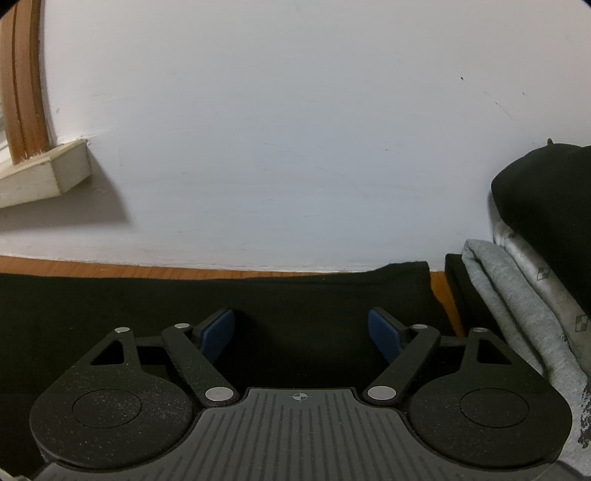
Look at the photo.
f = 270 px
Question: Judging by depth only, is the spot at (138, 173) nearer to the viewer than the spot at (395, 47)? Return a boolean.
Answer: False

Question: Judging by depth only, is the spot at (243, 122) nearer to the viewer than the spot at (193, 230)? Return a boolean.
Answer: True

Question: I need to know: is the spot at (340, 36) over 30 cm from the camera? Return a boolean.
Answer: False

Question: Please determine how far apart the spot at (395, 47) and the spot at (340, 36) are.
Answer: About 3.6 cm

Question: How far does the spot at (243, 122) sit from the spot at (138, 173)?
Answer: About 9.4 cm

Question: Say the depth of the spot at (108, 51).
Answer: About 12.9 cm

